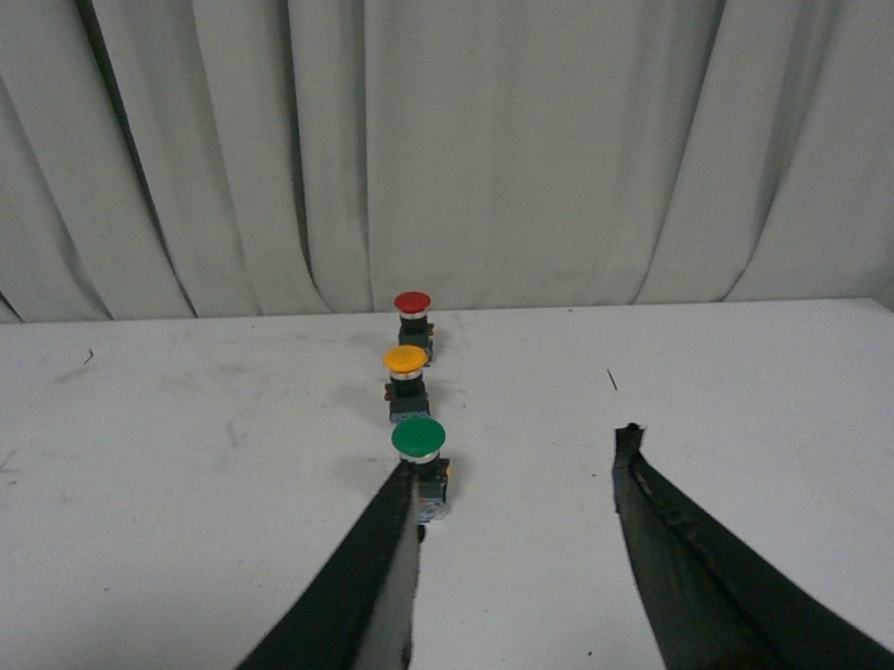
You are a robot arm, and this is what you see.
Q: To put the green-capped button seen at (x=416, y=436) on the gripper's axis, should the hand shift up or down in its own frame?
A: down
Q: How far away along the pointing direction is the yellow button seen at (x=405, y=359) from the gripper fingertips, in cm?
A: 33.2
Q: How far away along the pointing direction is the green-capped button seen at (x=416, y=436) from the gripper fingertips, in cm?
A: 23.1
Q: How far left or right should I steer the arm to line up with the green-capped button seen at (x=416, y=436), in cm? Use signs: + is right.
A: -3.1
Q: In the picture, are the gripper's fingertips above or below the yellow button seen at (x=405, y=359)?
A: below
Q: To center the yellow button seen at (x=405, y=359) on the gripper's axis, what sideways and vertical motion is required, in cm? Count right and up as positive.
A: (-4.6, -18.4)
